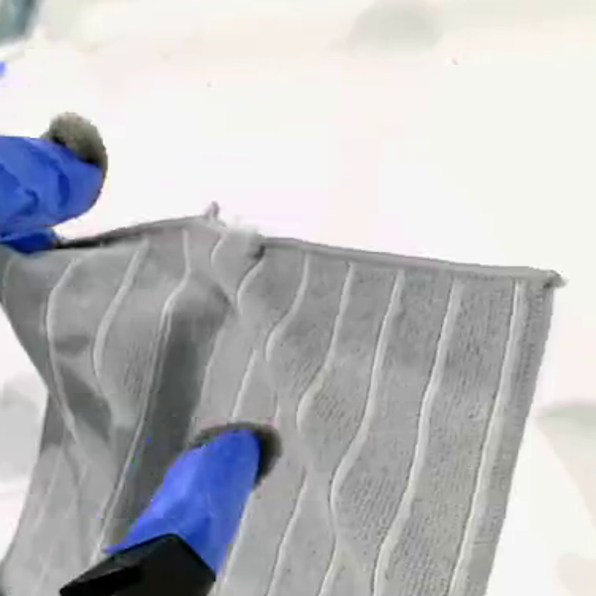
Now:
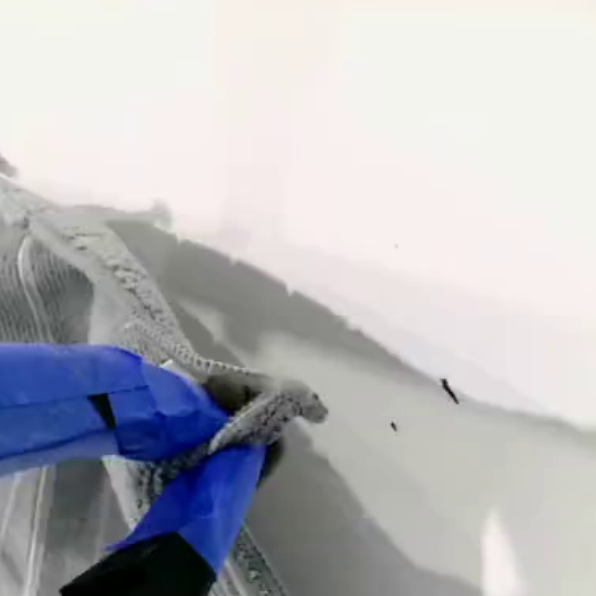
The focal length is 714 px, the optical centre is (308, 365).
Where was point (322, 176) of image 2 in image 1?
[422, 220]
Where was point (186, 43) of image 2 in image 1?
[328, 125]
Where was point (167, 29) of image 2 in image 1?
[316, 116]
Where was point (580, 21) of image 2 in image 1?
out of view
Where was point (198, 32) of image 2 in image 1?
[339, 116]
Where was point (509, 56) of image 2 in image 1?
[592, 110]
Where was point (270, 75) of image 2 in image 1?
[390, 143]
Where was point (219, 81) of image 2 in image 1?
[349, 151]
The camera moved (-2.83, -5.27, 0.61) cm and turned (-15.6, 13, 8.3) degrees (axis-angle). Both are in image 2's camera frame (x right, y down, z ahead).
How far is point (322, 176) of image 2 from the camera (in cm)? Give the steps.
Match in image 1: (422, 220)
Lens distortion: small
Without the rotation = (422, 220) rotated by (15.6, -13, -8.3) degrees = (222, -3)
Disparity in y = -3 - 176 = -179 px
Pixels from centre = -3 - 365 = -368 px
Depth = (focal length * move down - pixels from centre * move ahead) / disparity = (714 * (-5.27) - (-368) * 0.61) / (-179) = (-3762.78 - (-224.48)) / (-179) = -3538.3 / (-179) = 19.8 cm
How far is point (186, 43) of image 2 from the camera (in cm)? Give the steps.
Match in image 1: (328, 125)
Lens distortion: small
Without the rotation = (328, 125) rotated by (15.6, -13, -8.3) degrees = (97, -118)
Disparity in y = -118 - 43 = -161 px
Pixels from centre = -118 - 365 = -483 px
Depth = (focal length * move down - pixels from centre * move ahead) / disparity = (714 * (-5.27) - (-483) * 0.61) / (-161) = (-3762.78 - (-294.63)) / (-161) = -3468.15 / (-161) = 21.5 cm
